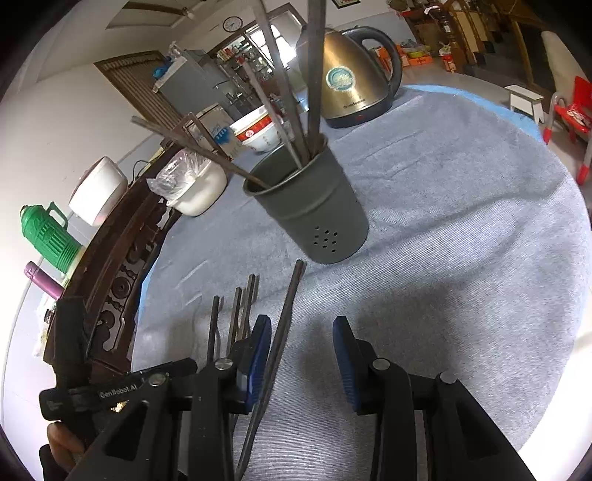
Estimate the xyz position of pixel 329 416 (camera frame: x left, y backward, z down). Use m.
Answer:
(-0.022, -0.135, 0.112)

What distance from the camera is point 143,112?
1.699 metres

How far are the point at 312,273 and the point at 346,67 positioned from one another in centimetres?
36.8

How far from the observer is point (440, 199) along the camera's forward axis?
18.7 cm

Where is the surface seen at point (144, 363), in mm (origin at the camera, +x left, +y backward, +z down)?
(274, -303, 181)

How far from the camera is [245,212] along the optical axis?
391 mm

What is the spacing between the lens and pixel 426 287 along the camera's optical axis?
6.01 inches

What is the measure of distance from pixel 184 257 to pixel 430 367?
465 millimetres

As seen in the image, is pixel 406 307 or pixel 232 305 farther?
pixel 232 305

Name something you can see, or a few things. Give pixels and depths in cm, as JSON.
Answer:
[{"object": "holder", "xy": [315, 207], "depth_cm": 16.6}, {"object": "kettle", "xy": [348, 81], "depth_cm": 30.7}]

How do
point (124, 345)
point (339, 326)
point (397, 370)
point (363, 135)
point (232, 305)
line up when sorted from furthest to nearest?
point (124, 345)
point (363, 135)
point (232, 305)
point (339, 326)
point (397, 370)

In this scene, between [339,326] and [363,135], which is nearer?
[339,326]

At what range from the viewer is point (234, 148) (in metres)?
2.002

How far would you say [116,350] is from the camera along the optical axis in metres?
0.400

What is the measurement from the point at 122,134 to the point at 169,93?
1.057m

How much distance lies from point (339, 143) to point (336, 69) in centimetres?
14.9

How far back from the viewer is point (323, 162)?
0.151 metres

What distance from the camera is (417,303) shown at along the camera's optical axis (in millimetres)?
151
